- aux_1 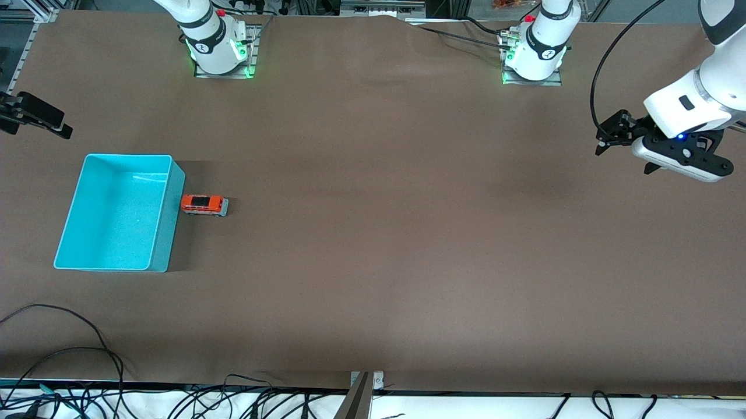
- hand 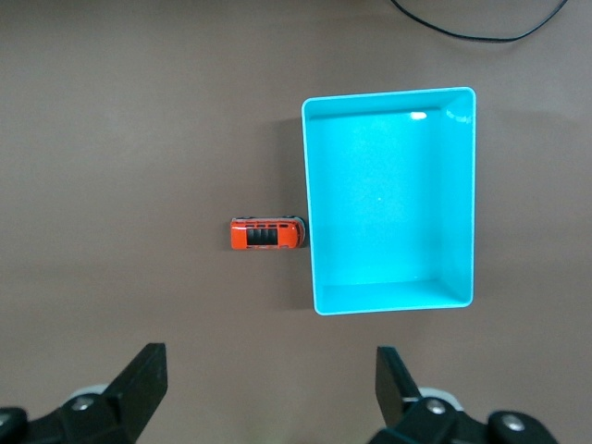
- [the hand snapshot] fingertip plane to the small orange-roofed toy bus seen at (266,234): 415 mm.
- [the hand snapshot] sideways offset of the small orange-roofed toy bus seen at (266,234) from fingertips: 35 mm left.
